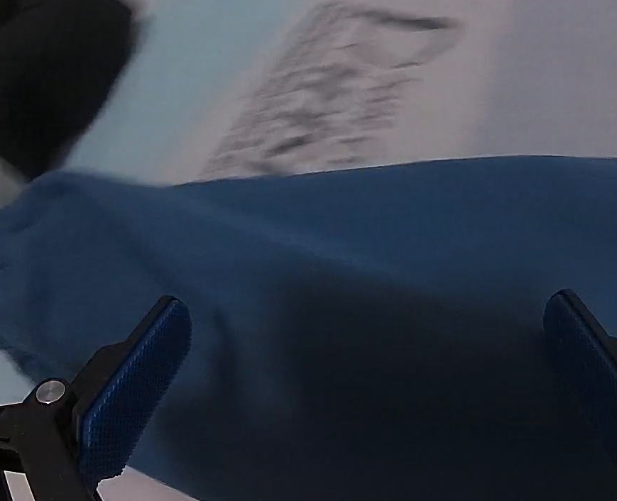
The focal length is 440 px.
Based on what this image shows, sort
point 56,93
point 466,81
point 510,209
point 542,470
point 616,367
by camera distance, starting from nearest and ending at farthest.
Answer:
point 616,367 → point 542,470 → point 510,209 → point 466,81 → point 56,93

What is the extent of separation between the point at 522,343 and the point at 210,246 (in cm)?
11.4

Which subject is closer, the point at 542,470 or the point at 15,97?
the point at 542,470

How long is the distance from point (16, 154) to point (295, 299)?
0.206 metres

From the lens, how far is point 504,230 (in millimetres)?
134

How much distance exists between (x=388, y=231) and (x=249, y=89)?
148mm

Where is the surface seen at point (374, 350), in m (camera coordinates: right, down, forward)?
(0.020, 0.031, 0.133)

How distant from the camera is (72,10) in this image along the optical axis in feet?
0.830

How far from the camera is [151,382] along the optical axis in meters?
0.099

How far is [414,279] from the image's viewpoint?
135 mm

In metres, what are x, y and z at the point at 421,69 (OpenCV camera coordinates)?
(0.060, -0.097, 0.218)

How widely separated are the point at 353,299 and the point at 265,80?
16.3 cm

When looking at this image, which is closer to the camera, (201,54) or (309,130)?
(309,130)

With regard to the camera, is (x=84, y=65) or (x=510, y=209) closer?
(x=510, y=209)

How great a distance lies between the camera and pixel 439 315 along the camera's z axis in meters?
0.128

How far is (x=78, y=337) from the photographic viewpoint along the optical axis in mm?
173

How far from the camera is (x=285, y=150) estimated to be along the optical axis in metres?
0.220

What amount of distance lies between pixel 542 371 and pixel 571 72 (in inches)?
6.65

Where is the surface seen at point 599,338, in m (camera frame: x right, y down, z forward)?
(0.064, 0.023, 0.082)

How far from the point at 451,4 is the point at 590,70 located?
99 millimetres

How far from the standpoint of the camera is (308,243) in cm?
15.6

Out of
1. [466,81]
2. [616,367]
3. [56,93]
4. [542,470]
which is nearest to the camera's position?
[616,367]

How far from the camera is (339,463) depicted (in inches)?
5.16
